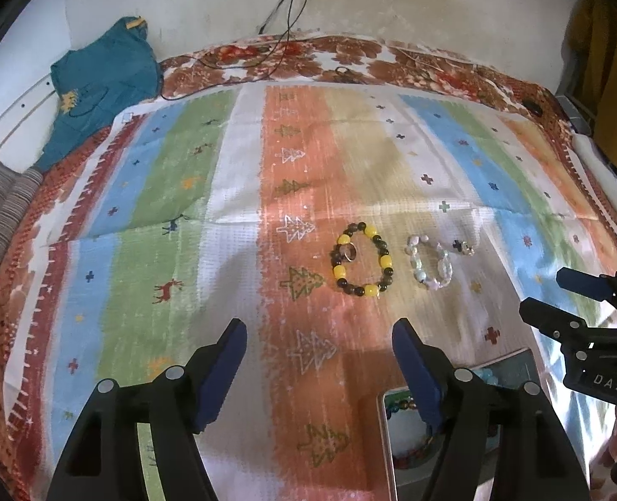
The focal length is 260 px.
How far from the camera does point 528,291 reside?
23.8 centimetres

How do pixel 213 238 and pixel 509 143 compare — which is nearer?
pixel 213 238

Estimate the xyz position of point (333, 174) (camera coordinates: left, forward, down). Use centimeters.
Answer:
(-3.2, 33.4, -10.2)

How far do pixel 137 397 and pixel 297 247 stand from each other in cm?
21.9

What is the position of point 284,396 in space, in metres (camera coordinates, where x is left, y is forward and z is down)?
(0.020, 0.182, 0.116)

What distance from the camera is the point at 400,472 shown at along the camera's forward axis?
0.475ft

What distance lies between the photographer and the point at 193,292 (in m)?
0.234

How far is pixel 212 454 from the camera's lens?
14.7 centimetres

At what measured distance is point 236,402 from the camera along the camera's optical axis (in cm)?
17.7

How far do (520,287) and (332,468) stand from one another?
0.293 meters

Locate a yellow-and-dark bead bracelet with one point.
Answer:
(363, 260)

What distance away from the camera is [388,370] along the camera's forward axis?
0.661 feet

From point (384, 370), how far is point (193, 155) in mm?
386

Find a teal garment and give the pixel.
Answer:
[104,87]

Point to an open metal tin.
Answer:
[388, 447]

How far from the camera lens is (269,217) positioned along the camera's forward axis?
0.954 feet

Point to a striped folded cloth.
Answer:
(3,225)

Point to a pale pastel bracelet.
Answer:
(430, 263)

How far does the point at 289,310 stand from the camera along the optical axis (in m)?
0.229

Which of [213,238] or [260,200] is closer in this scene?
[213,238]

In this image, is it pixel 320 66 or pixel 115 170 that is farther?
pixel 320 66

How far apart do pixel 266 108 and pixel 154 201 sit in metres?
0.269

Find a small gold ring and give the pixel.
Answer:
[467,247]
